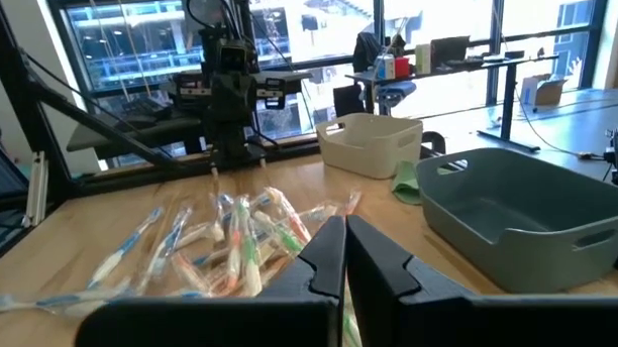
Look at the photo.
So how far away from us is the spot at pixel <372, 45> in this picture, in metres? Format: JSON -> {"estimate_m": 2.95}
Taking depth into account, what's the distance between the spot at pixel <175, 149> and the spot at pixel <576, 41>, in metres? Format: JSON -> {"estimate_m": 5.26}
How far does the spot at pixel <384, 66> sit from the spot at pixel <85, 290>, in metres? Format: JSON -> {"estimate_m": 2.31}
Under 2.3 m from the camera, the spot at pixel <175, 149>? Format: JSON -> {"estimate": true}
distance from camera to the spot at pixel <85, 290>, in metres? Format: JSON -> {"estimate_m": 0.39}
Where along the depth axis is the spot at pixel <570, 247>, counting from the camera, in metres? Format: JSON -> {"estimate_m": 0.27}
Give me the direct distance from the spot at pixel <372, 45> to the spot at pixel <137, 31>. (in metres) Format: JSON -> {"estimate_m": 2.36}
